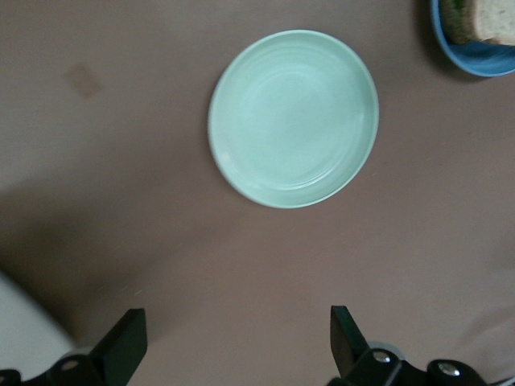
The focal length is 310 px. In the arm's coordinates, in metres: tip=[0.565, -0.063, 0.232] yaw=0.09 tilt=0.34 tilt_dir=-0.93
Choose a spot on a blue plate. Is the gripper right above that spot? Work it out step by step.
Blue plate: at (481, 59)
Going straight down, the gripper lands at: (215, 178)
Offset right in the picture ~ 0.339 m
Offset up in the picture ~ 0.131 m
Picture right, in the arm's axes = (cos(yaw), sin(yaw)) = (cos(0.09), sin(0.09)) = (0.996, 0.090)
Picture up, in the arm's axes = (-sin(yaw), cos(yaw)) = (-0.090, 0.996)
Move = offset right * picture right + offset up * picture up = 0.339 * (0.996, 0.090) + 0.131 * (-0.090, 0.996) = (0.326, 0.161) m
Target = tip + move = (0.565, -0.063) + (0.326, 0.161) = (0.891, 0.098) m
Distance to move = sqrt(0.326**2 + 0.161**2) = 0.364 m
Lined up (within 0.02 m)? 0.364 >= 0.02, so no
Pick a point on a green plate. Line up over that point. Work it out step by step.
Green plate: at (294, 110)
Going straight down, the gripper lands at: (215, 178)
Offset right in the picture ~ 0.097 m
Offset up in the picture ~ 0.077 m
Picture right, in the arm's axes = (cos(yaw), sin(yaw)) = (cos(0.09), sin(0.09)) = (0.996, 0.090)
Picture up, in the arm's axes = (-sin(yaw), cos(yaw)) = (-0.090, 0.996)
Move = offset right * picture right + offset up * picture up = 0.097 * (0.996, 0.090) + 0.077 * (-0.090, 0.996) = (0.090, 0.085) m
Target = tip + move = (0.565, -0.063) + (0.090, 0.085) = (0.655, 0.022) m
Distance to move = sqrt(0.090**2 + 0.085**2) = 0.124 m
Already lined up (within 0.02 m)? 0.124 >= 0.02, so no
